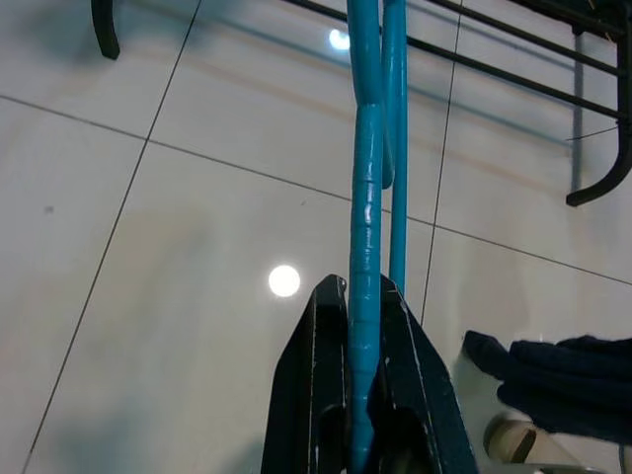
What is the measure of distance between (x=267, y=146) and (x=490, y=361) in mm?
566

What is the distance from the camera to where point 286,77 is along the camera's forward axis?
2.667 feet

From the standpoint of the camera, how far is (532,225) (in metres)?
0.872

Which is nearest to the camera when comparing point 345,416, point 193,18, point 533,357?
point 345,416

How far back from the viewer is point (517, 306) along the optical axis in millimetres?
817

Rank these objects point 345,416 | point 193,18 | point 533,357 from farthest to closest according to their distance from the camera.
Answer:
point 193,18 → point 533,357 → point 345,416

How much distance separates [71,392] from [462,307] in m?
0.688

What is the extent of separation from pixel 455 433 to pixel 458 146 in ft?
2.908

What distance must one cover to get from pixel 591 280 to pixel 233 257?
2.536 feet

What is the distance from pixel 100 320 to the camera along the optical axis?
0.624 m

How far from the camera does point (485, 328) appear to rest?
2.589ft

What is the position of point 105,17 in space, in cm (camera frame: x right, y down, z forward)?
(-35.5, -35.8, 65.3)

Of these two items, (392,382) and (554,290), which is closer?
(392,382)

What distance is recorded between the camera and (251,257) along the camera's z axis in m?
0.705

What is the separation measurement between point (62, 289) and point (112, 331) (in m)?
0.101

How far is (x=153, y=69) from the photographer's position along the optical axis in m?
0.746

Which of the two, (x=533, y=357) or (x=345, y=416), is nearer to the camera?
(x=345, y=416)

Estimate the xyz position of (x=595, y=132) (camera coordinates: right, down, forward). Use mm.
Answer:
(685, -254, 988)

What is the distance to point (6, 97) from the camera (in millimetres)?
674

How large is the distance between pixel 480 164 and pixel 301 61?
0.444 meters

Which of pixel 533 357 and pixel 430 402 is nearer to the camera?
pixel 430 402

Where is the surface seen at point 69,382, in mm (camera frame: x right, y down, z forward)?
(-376, 221, 592)

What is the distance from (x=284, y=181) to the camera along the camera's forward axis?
75.5 cm
